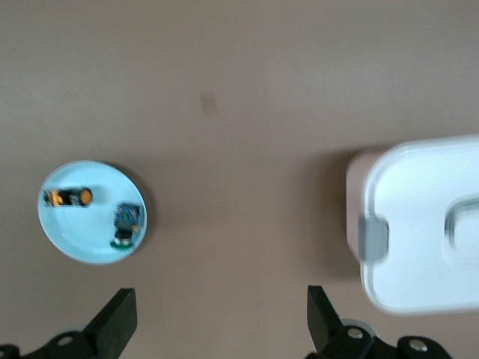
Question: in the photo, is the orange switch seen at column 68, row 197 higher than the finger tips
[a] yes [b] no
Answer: a

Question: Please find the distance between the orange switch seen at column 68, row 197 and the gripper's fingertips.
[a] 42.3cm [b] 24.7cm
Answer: a

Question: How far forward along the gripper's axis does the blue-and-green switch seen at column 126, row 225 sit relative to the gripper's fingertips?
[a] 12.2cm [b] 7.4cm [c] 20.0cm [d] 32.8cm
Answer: d

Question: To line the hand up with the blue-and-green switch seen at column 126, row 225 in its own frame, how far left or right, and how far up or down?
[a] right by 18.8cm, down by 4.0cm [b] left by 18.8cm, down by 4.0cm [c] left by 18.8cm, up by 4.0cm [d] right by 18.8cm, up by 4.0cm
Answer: b

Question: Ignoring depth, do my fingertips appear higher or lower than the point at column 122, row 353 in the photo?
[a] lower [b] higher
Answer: b

